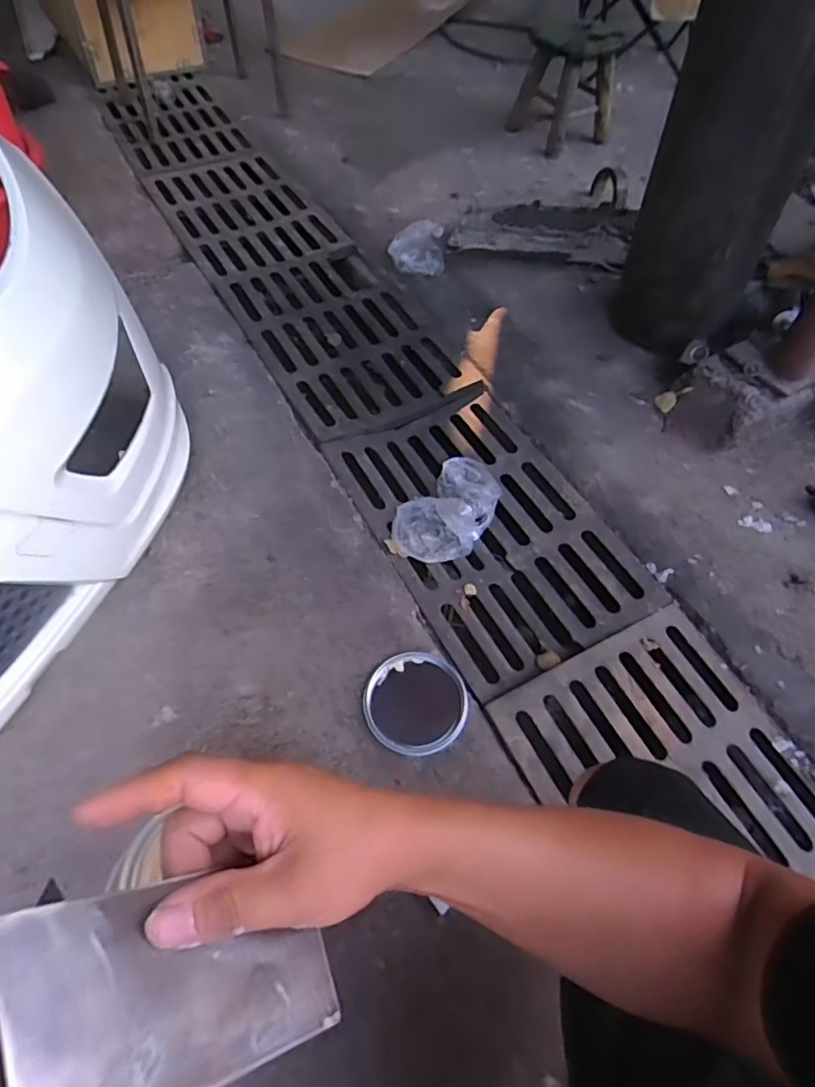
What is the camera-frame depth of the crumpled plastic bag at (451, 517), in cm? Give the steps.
Opposite edges: (396, 554), (486, 467)
Actual span across the line of sight ≈ 23.5 cm
Span in the image = √((486 − 396)² + (554 − 467)²) = 125 px
Focal length ≈ 570 px
Depth = focal length × actual span / span in the image = 570 × 23.5 / 125 = 107.2 cm
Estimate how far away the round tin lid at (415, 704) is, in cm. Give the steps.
Opposite edges: (362, 704), (469, 704)
Actual span across the line of sight ≈ 15.9 cm
Span in the image = 469 − 362 = 107 px
Depth = focal length × actual span / span in the image = 570 × 15.9 / 107 = 84.7 cm
